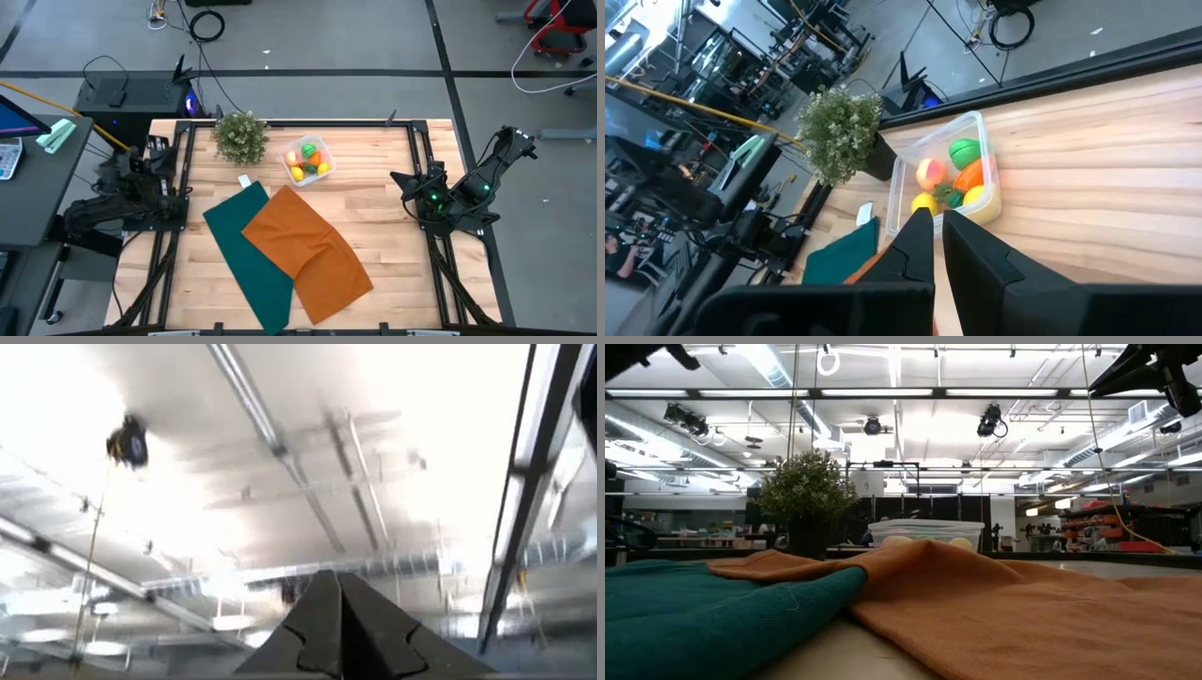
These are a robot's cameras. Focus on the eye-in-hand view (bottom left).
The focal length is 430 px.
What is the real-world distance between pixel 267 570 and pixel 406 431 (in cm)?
250.6

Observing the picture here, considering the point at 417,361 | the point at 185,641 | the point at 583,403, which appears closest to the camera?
the point at 583,403

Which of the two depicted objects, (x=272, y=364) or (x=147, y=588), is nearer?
(x=272, y=364)

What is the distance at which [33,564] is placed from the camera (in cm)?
474.6

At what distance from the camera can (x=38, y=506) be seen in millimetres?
3875

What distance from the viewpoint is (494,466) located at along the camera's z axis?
334.9cm

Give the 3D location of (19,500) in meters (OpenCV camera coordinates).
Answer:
(-2.520, -0.100, 3.806)

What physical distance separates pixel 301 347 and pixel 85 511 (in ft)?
8.79

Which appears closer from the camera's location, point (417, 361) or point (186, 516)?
point (417, 361)

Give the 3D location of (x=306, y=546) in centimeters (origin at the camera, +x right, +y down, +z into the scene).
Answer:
(8.5, 37.5, 457.7)

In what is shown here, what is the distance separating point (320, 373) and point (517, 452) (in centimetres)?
125.1

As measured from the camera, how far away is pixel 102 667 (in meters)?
6.04

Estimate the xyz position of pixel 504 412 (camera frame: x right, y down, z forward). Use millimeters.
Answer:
(1400, -673, 2885)

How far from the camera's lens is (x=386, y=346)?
2453 mm

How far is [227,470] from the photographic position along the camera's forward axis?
358.4cm

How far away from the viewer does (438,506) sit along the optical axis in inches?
150.03

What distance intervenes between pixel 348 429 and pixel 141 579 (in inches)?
133.92

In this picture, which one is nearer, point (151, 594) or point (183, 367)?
point (183, 367)

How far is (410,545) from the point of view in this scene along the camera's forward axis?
4355 millimetres

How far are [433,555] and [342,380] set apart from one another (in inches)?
93.46

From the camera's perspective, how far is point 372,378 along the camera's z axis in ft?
8.82

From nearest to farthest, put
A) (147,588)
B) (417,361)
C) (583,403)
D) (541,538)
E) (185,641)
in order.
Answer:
1. (583,403)
2. (417,361)
3. (541,538)
4. (147,588)
5. (185,641)

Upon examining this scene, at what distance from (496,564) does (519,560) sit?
0.15 metres
